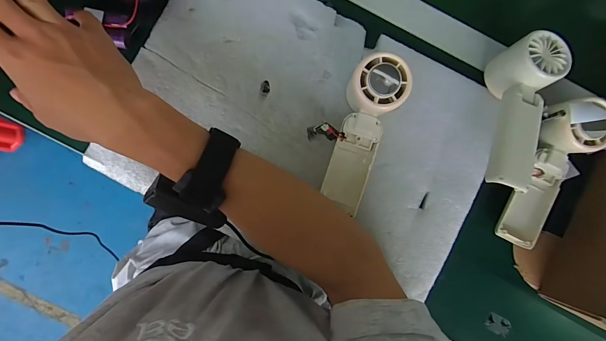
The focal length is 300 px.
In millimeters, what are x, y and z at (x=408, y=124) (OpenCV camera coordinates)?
(120, -52, 339)

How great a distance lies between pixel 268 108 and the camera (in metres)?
0.330

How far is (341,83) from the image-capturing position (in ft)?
1.094

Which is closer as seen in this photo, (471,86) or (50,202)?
(471,86)

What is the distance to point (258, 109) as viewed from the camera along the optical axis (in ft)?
1.078

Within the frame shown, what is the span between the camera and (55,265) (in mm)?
983

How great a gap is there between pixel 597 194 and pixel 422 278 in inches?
8.66

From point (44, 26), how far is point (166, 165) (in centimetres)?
13.2

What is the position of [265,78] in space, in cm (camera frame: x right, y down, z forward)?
(-4.2, -10.3, 33.2)

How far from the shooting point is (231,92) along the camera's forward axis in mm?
325

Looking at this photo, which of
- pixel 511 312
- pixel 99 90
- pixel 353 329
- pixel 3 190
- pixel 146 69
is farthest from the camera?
pixel 3 190

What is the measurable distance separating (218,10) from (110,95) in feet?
0.599

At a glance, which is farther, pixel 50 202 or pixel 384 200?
pixel 50 202

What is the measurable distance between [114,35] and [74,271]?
1.024m

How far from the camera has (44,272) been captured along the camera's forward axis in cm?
97.3

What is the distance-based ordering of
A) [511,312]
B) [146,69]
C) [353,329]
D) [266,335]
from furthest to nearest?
[511,312], [146,69], [266,335], [353,329]

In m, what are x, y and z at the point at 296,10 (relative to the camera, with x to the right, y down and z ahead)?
(-0.007, -0.181, 0.335)

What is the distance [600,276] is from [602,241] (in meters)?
0.036

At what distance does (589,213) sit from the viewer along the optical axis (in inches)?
13.09

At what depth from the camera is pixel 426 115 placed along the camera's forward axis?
0.340 meters

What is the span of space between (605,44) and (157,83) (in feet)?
1.888

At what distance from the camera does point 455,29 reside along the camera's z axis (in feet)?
1.114

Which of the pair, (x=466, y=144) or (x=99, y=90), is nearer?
(x=99, y=90)
